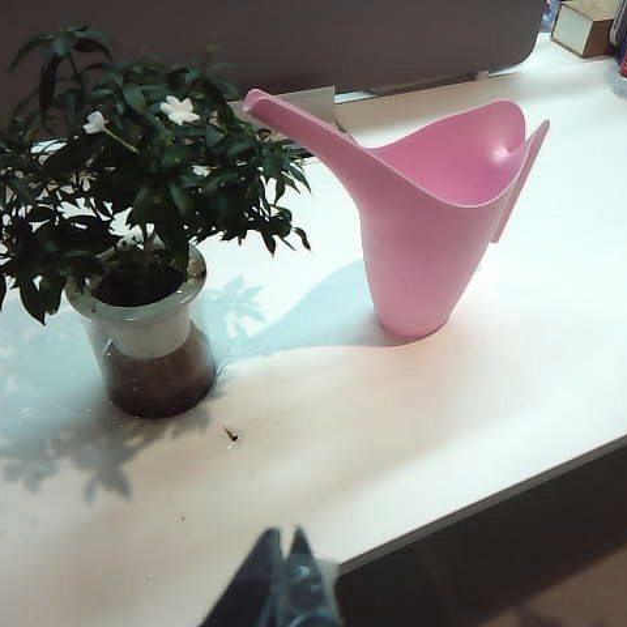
sideways alignment to the plant = 0.106 m to the left
the plant depth value = 0.354 m
